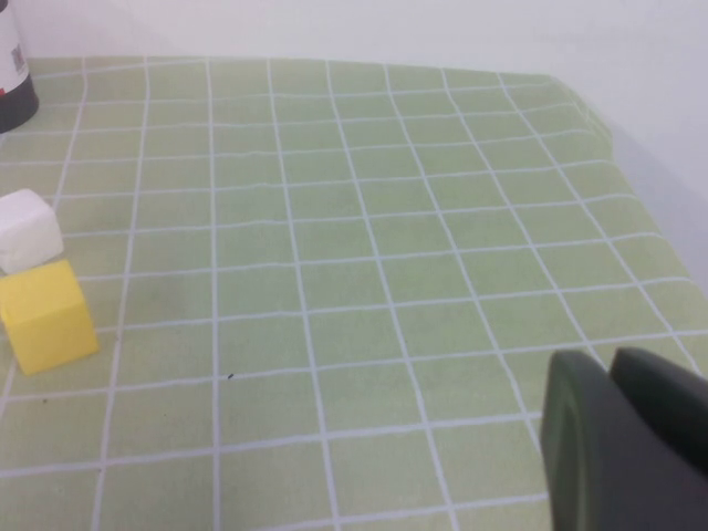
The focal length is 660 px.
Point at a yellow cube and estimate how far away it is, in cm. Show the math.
Location: (45, 315)
Opposite edges: (30, 270), (60, 364)
Apparent size = √((60 − 30)² + (364 − 270)²) = 99 px
Physical size ≈ 4.8 cm
Distance = focal length × physical size / apparent size = 660 × 4.8 / 99 = 32.0 cm
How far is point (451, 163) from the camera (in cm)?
49.4
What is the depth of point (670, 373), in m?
0.10
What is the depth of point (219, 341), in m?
0.35
